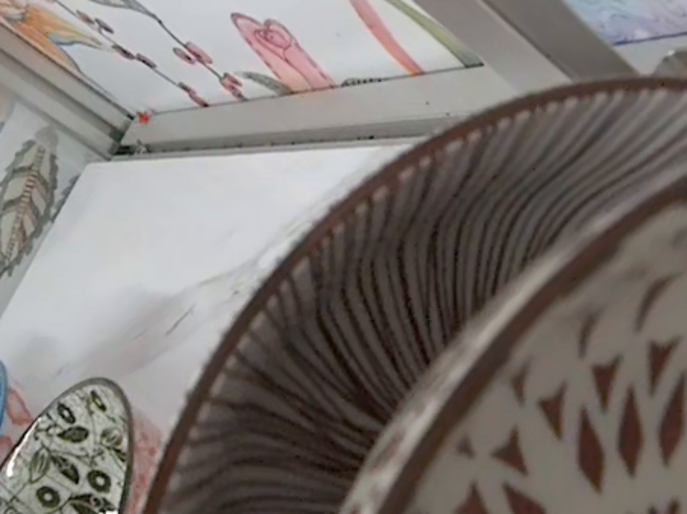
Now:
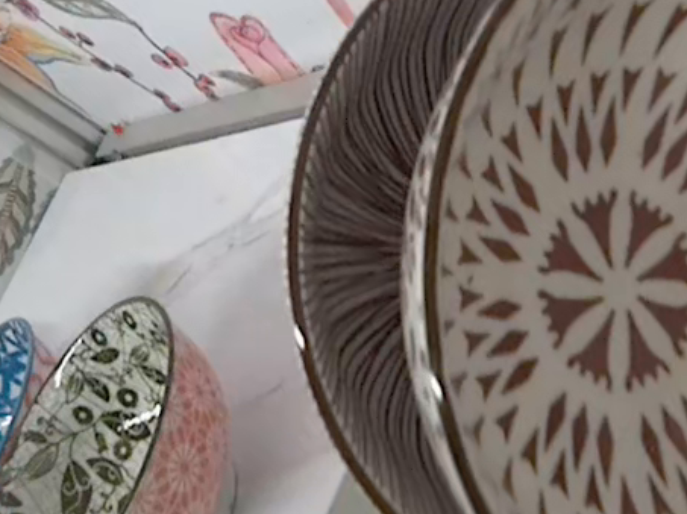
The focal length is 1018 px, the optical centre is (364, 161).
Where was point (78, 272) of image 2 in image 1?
[86, 284]
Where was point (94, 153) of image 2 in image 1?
[120, 141]
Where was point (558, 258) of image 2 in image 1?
out of view
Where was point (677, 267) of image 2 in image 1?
out of view
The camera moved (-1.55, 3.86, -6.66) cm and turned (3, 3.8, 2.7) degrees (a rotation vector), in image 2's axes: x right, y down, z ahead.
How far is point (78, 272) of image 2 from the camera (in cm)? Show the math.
Match in image 1: (86, 284)
Lens distortion: small, but non-square pixels can throw off triangulation
Depth ≈ 63.1 cm
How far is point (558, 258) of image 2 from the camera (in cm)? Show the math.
Match in image 1: out of view, so can't triangulate
Depth ≈ 18.0 cm
